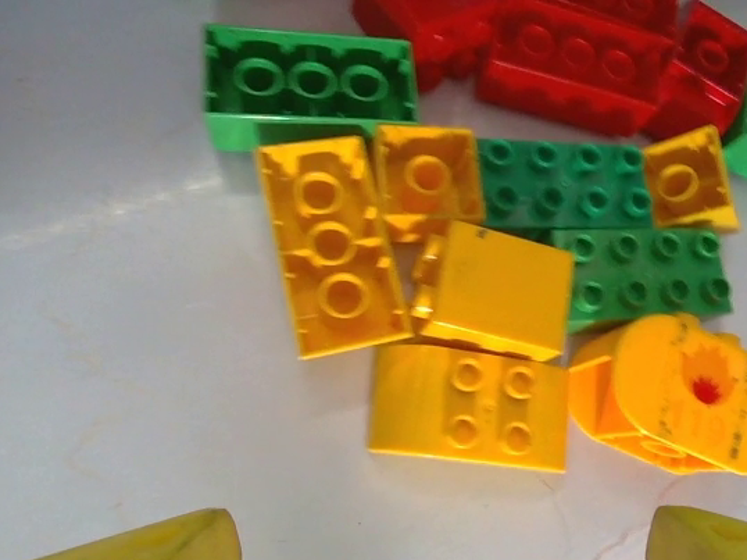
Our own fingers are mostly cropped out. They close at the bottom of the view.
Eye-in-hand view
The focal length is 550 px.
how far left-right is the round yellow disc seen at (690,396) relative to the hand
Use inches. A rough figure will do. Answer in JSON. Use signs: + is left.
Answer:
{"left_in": -3}
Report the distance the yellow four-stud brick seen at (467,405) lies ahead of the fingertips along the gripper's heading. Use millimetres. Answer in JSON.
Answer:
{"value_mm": 63}
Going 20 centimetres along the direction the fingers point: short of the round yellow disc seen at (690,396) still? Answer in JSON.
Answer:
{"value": false}
